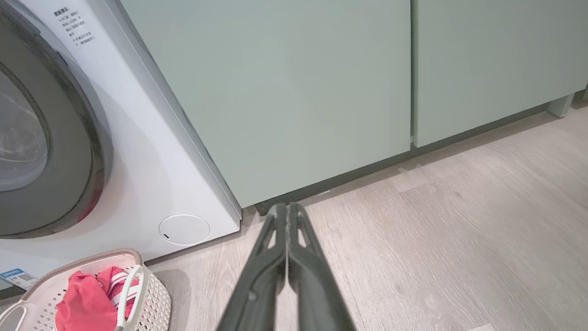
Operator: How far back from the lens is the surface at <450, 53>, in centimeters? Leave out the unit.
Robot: 53.2
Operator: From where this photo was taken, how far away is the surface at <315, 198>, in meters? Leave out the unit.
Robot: 0.742
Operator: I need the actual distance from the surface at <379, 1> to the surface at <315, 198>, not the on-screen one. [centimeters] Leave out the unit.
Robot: 46.0
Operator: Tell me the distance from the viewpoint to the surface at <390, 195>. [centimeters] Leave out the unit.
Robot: 67.9
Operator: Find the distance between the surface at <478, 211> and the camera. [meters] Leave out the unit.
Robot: 0.574
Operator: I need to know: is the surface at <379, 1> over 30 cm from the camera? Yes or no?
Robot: Yes.
